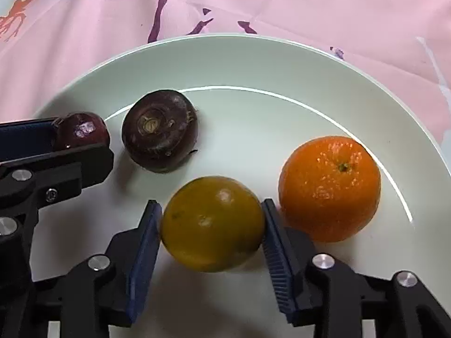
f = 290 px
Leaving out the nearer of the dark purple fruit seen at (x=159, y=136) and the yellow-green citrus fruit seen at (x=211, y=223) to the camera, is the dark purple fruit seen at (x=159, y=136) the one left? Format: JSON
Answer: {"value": "yes"}
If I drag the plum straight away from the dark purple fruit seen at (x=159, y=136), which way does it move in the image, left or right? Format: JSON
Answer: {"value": "left"}
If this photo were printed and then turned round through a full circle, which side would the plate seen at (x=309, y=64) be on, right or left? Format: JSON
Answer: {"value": "right"}
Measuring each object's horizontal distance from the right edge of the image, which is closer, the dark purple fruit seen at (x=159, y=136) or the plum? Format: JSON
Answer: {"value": "the dark purple fruit"}
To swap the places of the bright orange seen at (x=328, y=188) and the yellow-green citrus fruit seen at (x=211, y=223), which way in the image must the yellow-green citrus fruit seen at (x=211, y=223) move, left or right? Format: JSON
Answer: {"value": "right"}
